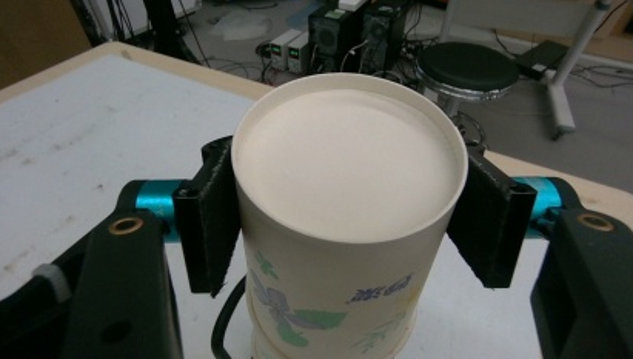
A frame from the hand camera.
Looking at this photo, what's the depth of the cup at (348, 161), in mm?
87 millimetres
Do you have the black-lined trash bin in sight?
No
